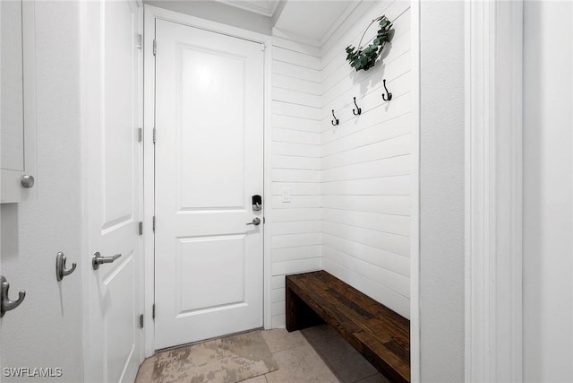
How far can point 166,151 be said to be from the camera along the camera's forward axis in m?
1.75

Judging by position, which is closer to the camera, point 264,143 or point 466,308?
point 466,308

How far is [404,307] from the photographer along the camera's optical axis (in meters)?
1.38

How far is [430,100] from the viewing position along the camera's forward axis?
0.80 meters

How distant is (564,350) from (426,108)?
739 mm

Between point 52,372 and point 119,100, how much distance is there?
3.78ft

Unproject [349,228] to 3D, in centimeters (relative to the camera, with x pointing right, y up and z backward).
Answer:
(49, -29, -185)

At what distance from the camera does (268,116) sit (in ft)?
6.62

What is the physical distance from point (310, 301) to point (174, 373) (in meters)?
0.98

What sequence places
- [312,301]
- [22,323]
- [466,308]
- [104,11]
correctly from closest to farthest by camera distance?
1. [22,323]
2. [466,308]
3. [104,11]
4. [312,301]

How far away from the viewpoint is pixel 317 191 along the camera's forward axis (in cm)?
223

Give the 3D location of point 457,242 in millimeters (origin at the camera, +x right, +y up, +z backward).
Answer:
(515, -154, -717)

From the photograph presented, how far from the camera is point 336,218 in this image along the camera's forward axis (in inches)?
79.6

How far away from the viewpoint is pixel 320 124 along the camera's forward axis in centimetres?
225

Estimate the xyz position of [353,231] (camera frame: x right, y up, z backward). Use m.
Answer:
(0.51, -0.31, -1.81)

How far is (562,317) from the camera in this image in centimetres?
59

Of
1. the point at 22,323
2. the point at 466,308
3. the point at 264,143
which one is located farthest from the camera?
the point at 264,143

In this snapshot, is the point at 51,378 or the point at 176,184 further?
the point at 176,184

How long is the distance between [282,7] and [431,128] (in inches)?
66.7

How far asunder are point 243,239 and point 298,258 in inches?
21.2

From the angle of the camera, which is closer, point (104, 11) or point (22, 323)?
point (22, 323)

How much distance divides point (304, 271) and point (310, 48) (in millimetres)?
2035

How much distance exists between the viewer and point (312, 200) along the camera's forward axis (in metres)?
2.21
